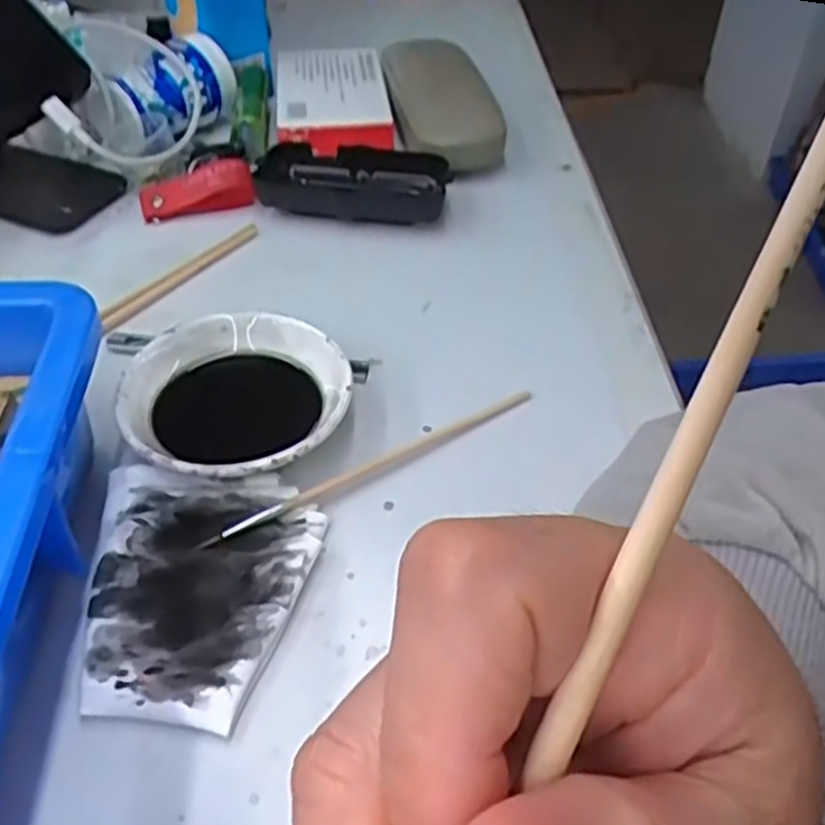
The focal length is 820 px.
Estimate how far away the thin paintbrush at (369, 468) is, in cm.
34.0
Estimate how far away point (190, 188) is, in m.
0.458
